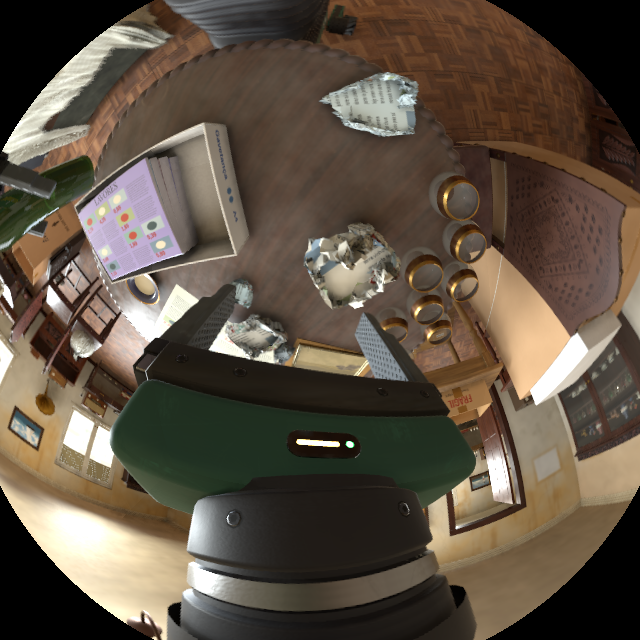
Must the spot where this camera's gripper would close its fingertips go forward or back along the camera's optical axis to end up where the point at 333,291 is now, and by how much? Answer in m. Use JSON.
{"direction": "forward", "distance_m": 0.239}

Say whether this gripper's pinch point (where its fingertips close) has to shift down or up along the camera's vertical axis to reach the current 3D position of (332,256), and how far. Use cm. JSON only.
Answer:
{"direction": "up", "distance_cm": 9.1}

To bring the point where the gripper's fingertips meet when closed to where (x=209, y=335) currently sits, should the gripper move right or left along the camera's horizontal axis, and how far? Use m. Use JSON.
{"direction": "left", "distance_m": 0.048}

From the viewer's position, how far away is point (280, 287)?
513 millimetres

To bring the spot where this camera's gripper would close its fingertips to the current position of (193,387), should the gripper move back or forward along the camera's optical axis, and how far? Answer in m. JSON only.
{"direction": "back", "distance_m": 0.131}

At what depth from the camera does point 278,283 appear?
0.50 m

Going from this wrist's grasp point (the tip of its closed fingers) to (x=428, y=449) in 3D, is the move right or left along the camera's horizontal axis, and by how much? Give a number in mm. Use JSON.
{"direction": "right", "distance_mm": 51}

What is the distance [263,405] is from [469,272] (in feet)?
1.64

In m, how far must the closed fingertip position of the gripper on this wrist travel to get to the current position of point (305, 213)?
0.28

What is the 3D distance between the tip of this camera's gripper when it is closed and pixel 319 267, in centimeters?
19.9

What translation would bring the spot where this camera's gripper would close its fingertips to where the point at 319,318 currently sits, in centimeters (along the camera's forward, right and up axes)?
(40.3, 1.7, -0.3)

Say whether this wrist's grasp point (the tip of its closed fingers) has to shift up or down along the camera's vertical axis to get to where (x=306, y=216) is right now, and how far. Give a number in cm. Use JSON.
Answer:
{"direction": "up", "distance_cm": 19.3}

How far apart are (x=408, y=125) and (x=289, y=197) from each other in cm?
25.2

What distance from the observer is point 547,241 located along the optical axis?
35.5 centimetres

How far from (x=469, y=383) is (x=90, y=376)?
5.27 meters

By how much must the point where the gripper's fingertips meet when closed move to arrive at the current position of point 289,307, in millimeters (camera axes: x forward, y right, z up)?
(375, -61, 25)

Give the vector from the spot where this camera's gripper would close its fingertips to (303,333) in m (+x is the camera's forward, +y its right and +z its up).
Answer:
(0.447, -0.030, -0.047)

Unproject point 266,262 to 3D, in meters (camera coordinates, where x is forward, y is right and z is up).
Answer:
(0.462, -0.119, 0.128)

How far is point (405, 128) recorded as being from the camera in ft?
0.76

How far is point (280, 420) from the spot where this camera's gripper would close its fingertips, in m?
0.14
